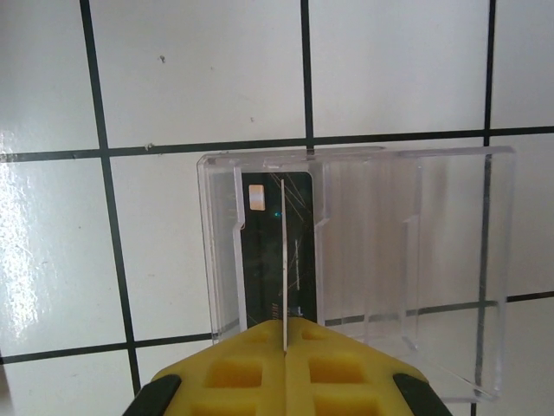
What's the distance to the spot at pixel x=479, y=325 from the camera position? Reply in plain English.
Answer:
The camera is separated from the spot at pixel x=479, y=325 by 0.206 m.
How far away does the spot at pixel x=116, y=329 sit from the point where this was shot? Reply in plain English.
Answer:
The z-distance from the camera to the spot at pixel x=116, y=329 is 0.176 m.
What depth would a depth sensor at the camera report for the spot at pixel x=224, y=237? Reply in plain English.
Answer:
The spot at pixel x=224, y=237 sits 0.176 m from the camera.
